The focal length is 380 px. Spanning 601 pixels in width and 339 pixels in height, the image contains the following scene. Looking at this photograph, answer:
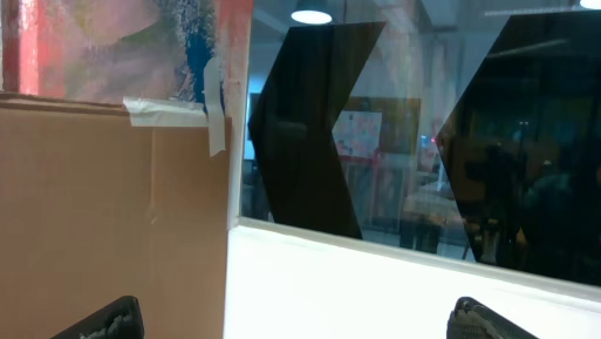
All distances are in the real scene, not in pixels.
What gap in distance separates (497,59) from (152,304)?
28.89 inches

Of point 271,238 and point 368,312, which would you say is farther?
point 271,238

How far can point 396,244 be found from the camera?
73.3 cm

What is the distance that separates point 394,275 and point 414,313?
0.077m

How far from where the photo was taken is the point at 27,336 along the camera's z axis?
486mm

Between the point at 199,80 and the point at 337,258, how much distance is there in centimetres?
44.0

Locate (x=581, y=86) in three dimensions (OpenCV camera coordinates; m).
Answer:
(0.431, -0.127, 0.590)

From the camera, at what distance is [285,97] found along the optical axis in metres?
0.831

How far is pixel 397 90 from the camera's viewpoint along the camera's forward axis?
718 mm

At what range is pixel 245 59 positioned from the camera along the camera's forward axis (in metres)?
0.844

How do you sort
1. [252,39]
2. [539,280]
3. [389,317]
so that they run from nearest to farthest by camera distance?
[539,280]
[389,317]
[252,39]

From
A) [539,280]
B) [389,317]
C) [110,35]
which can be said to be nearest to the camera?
[110,35]

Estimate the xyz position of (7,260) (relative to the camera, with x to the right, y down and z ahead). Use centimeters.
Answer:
(-36.4, 11.3, 45.7)

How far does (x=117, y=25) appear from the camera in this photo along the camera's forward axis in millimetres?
570

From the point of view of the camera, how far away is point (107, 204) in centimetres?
57.4

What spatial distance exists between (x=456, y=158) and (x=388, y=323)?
1.084 ft

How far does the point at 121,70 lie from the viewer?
0.581 meters

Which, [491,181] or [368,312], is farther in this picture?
[368,312]

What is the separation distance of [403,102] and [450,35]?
13.6 cm

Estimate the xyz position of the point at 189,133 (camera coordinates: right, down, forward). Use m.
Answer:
(-0.209, -0.068, 0.713)

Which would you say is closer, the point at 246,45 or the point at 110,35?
the point at 110,35

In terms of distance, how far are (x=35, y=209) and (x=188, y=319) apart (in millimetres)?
399

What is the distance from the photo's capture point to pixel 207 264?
31.63 inches
